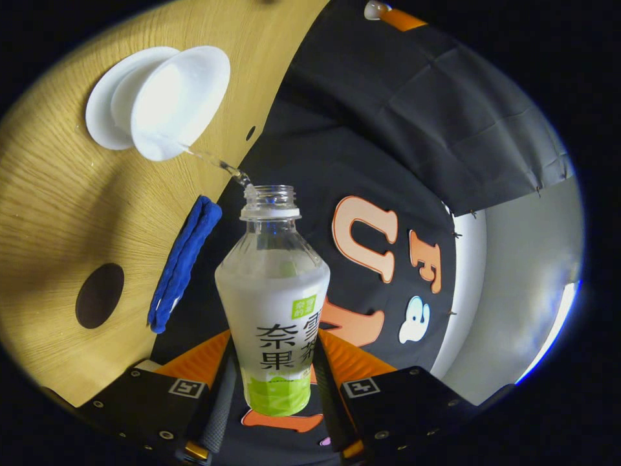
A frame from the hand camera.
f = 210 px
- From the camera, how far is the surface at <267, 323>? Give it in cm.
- 8.0 centimetres
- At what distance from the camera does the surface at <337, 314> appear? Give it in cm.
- 54.2 centimetres
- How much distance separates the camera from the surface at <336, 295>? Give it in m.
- 0.561 metres
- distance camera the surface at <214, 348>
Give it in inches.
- 3.6 inches
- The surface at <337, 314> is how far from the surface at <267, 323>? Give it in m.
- 0.520 metres
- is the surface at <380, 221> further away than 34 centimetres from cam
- yes
